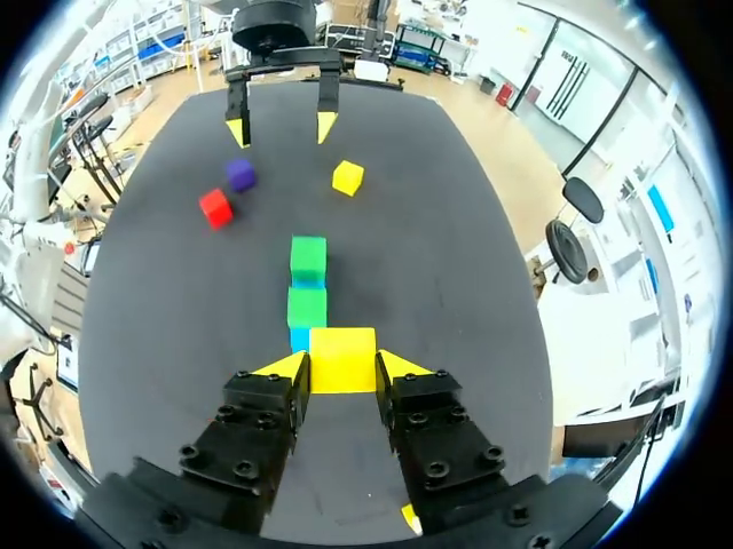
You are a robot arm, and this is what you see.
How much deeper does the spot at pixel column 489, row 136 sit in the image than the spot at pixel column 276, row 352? The additional distance from the camera to the spot at pixel column 489, row 136, beyond the spot at pixel column 276, row 352, is 187.3 cm.
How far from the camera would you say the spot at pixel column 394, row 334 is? The estimated depth of the spot at pixel column 394, row 334 from the camera is 24.4 cm.
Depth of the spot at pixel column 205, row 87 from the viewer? The spot at pixel column 205, row 87 lies at roughly 184.8 cm from the camera.
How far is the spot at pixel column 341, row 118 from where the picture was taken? From where the picture was taken, the spot at pixel column 341, row 118 is about 40.4 cm away.
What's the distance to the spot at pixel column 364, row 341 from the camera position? The distance between the lens and the spot at pixel column 364, row 341 is 11.6 cm.
